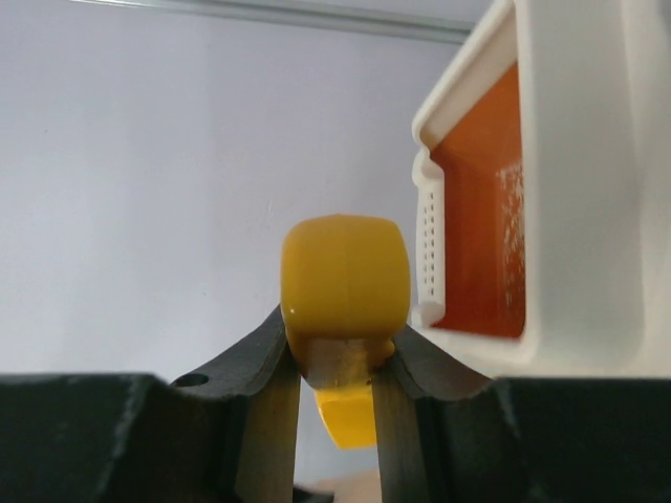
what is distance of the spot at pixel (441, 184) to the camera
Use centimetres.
about 53.9 cm
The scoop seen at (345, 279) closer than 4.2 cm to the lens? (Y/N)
N
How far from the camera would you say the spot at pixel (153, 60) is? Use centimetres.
about 66.5 cm
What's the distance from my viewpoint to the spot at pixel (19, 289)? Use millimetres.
about 742 mm
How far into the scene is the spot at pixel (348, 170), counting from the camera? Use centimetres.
about 75.2 cm
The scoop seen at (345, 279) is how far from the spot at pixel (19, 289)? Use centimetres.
about 88.9 cm
